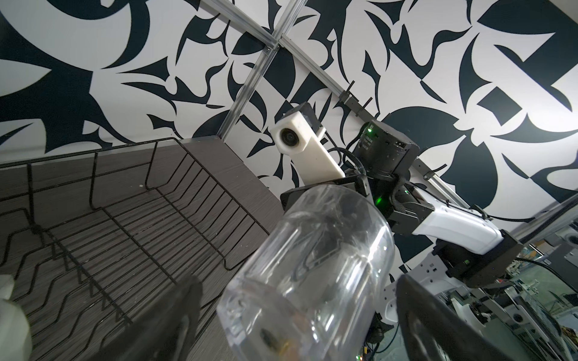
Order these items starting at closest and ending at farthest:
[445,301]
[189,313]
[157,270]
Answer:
[189,313] → [157,270] → [445,301]

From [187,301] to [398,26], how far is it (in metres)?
0.80

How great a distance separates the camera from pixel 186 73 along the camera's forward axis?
0.57 meters

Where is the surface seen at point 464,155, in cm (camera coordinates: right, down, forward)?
(53.5, -5.3, 63.5)

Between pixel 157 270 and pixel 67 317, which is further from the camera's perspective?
pixel 157 270

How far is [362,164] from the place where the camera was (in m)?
0.25

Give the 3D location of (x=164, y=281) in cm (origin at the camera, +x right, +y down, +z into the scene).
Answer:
(-24.6, 19.0, 37.9)

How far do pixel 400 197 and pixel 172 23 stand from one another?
57.3 cm

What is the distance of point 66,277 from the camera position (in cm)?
30.3

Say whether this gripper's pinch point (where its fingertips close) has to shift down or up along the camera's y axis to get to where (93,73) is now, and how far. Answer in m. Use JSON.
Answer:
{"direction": "up", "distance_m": 0.236}

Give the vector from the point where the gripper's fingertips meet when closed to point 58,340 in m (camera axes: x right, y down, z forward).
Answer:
(-0.303, 0.150, 0.163)

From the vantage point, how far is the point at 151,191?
50.0cm

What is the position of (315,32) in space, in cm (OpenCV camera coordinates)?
(7.4, -45.9, 70.0)

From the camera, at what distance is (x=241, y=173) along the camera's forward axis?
815mm

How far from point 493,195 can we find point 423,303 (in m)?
0.81

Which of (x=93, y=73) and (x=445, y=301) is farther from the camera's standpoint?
(x=445, y=301)

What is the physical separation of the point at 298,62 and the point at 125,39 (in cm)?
51.7

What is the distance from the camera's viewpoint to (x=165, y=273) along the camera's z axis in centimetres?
39.3

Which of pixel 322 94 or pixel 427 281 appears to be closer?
pixel 427 281

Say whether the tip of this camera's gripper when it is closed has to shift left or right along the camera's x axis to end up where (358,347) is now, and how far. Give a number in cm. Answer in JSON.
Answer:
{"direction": "right", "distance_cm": 3.0}

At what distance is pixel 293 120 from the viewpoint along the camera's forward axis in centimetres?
18.9

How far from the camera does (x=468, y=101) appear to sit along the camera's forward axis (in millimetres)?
603

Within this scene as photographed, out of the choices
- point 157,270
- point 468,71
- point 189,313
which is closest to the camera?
point 189,313

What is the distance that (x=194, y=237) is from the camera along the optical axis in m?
0.49

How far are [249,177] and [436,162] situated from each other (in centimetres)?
67.7

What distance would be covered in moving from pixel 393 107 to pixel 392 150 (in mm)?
509

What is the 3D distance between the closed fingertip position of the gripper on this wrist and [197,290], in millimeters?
47
